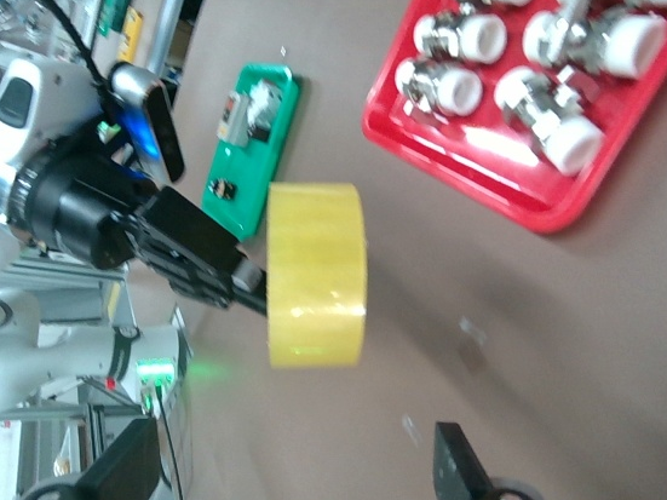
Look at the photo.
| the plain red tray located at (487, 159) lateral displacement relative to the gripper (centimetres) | right: 17.0 |
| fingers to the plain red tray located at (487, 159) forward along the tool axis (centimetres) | 32.1 |
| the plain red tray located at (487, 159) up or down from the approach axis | up |
